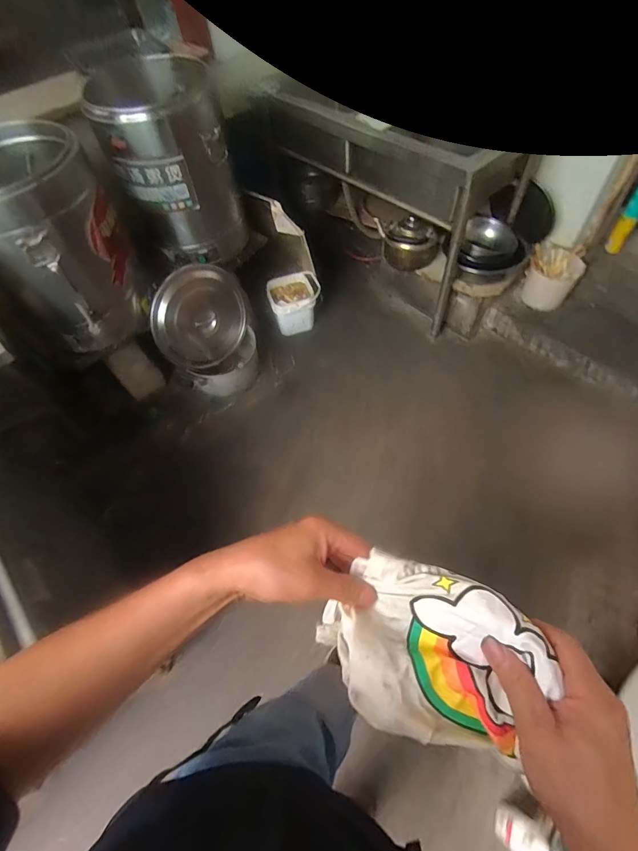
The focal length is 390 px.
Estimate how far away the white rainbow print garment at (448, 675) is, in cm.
30.8
